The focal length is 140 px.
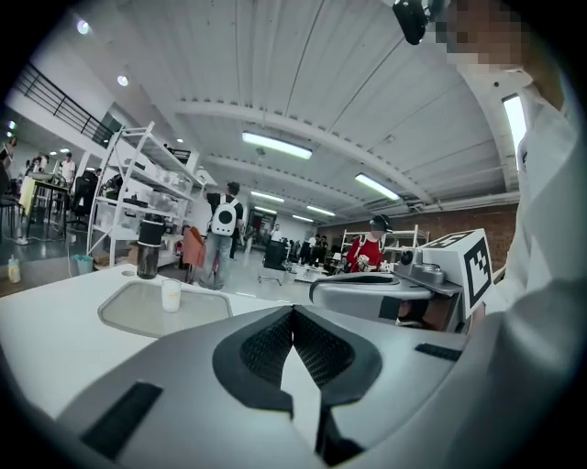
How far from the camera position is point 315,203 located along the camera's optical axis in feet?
16.574

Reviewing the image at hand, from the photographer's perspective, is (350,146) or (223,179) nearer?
(350,146)

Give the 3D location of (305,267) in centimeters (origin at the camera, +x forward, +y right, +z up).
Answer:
(382.1, 34.7, -92.8)

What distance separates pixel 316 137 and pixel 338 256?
9.582 feet

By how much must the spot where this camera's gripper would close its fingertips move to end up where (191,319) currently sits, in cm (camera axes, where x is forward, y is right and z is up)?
(18.4, -28.7, -17.7)

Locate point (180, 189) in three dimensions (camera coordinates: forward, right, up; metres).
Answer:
(2.073, -2.084, 0.847)

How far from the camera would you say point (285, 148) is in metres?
2.154

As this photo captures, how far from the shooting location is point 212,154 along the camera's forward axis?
3.311 meters

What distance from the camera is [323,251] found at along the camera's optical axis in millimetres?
4474

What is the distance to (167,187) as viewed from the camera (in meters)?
1.692

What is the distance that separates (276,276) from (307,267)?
35.58 inches

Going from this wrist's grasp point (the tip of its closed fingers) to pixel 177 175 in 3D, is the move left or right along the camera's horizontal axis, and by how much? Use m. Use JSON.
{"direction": "left", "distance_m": 2.071}

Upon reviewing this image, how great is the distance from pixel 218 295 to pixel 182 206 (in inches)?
131.63

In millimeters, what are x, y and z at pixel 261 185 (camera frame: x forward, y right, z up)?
(4784, -1140, 1792)

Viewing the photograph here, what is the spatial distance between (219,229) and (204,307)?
5.235 feet

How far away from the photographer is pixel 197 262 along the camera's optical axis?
199.8 cm

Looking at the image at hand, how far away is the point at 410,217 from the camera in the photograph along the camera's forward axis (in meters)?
3.383

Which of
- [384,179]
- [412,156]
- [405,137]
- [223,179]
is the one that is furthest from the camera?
[223,179]

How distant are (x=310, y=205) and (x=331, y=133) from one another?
298.7cm

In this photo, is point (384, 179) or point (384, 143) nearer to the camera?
point (384, 143)

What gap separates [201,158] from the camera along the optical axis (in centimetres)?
305.6

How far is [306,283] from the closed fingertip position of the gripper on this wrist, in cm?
389.5

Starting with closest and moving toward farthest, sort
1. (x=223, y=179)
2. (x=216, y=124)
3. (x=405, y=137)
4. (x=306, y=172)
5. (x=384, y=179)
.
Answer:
(x=405, y=137)
(x=216, y=124)
(x=384, y=179)
(x=306, y=172)
(x=223, y=179)

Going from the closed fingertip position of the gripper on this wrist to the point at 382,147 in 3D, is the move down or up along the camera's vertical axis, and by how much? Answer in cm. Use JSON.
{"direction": "up", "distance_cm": 157.3}

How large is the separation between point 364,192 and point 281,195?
9.181ft

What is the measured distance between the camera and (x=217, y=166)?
12.846ft

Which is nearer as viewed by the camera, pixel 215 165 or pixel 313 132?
pixel 313 132
